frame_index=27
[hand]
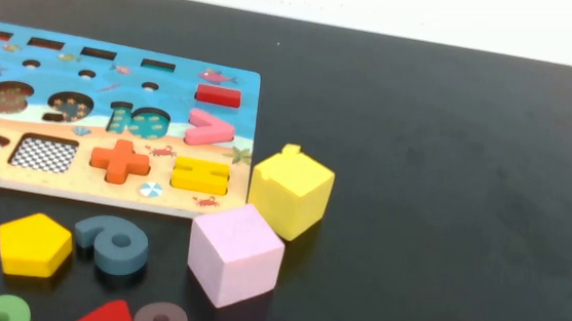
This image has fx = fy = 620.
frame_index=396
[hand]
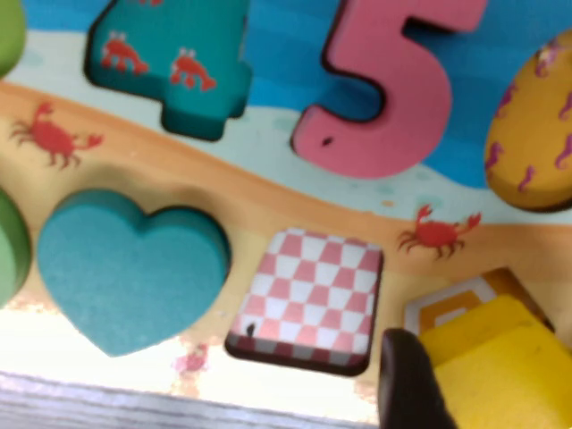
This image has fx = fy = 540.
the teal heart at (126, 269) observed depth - 108 mm
